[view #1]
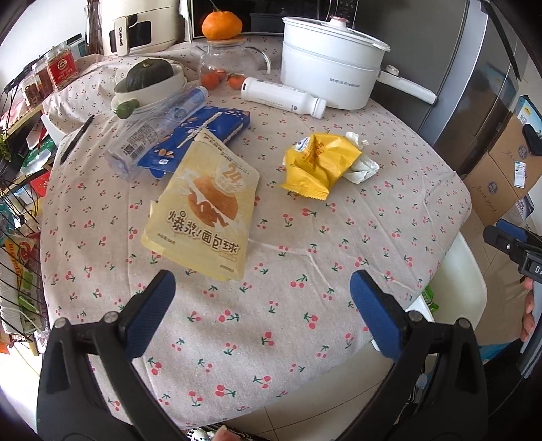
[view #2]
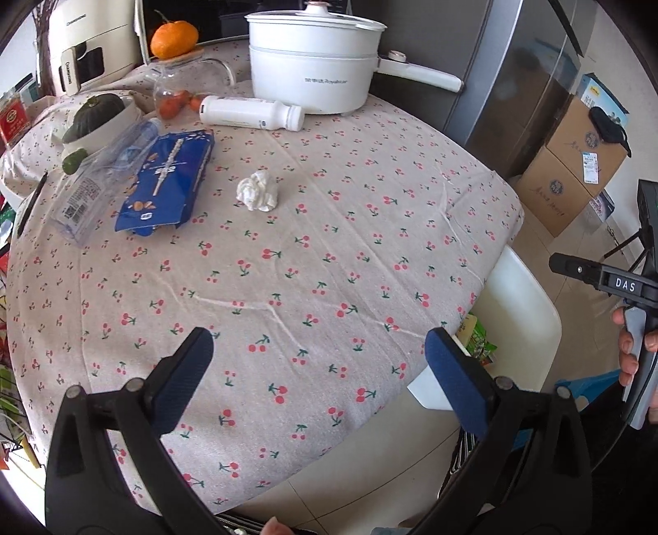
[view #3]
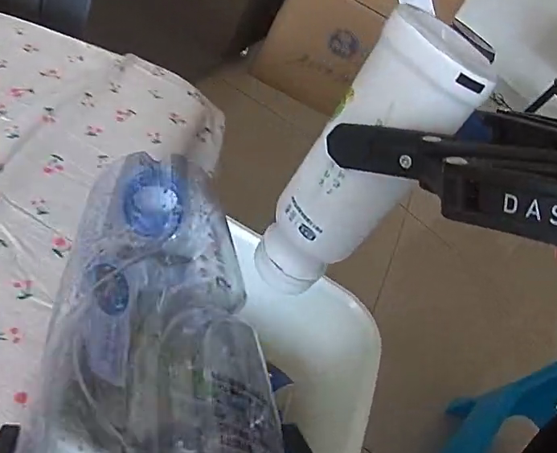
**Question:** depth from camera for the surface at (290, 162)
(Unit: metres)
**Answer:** Roughly 0.990 meters

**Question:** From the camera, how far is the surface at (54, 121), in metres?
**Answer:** Roughly 0.303 meters

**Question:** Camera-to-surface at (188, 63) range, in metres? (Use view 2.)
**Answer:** Roughly 0.282 meters

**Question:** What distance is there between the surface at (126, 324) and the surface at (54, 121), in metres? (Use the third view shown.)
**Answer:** Roughly 0.249 meters

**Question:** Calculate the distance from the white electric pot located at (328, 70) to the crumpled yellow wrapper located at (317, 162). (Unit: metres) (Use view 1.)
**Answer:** Roughly 0.216 meters

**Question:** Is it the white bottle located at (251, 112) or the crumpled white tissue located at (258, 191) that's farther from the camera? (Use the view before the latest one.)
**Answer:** The white bottle

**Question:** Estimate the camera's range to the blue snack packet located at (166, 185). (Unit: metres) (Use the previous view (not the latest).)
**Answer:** Roughly 0.235 meters

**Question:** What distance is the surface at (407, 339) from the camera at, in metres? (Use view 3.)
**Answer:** Roughly 0.828 meters

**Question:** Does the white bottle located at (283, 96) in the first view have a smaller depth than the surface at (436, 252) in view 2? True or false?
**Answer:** False

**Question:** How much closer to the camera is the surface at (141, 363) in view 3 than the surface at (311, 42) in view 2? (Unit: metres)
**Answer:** 0.155 meters

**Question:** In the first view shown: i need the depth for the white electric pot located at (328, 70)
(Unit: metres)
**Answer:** Roughly 0.304 meters

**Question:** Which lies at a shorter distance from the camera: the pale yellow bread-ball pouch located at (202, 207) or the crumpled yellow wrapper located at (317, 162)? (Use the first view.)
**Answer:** The pale yellow bread-ball pouch

